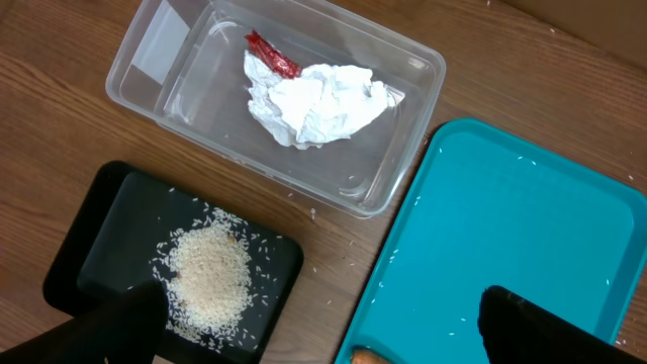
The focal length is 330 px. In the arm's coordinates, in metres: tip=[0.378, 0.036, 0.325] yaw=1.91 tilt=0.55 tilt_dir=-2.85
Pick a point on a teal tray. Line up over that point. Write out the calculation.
Teal tray: at (518, 221)
Spot straight below the gripper: (316, 231)
Gap right in the picture ≈ 0.261 m
Gap up in the picture ≈ 0.015 m
Picture right, in the arm's axes = (cos(yaw), sin(yaw)) = (cos(1.91), sin(1.91)) = (-0.333, 0.943)
Picture up, in the arm's axes = (-sin(yaw), cos(yaw)) = (-0.943, -0.333)
Move = gap right × picture right + gap up × picture up = 0.261 × (-0.333, 0.943) + 0.015 × (-0.943, -0.333) = (-0.101, 0.241) m
Target = tip + move = (0.378, 0.036) + (-0.101, 0.241) = (0.277, 0.277) m
Distance to move = √((-0.101)² + 0.241²) = 0.261 m
Lined up to begin with (within 0.02 m)? 0.261 ≥ 0.02, so no
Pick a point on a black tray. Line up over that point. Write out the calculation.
Black tray: at (133, 210)
Spot straight below the gripper: (316, 231)
Gap right in the picture ≈ -0.236 m
Gap up in the picture ≈ 0.024 m
Picture right, in the arm's axes = (cos(yaw), sin(yaw)) = (cos(1.91), sin(1.91)) = (-0.333, 0.943)
Picture up, in the arm's axes = (-sin(yaw), cos(yaw)) = (-0.943, -0.333)
Move = gap right × picture right + gap up × picture up = -0.236 × (-0.333, 0.943) + 0.024 × (-0.943, -0.333) = (0.056, -0.231) m
Target = tip + move = (0.378, 0.036) + (0.056, -0.231) = (0.434, -0.195) m
Distance to move = √(0.056² + (-0.231)²) = 0.238 m
Lined up to begin with (within 0.02 m)? 0.238 ≥ 0.02, so no
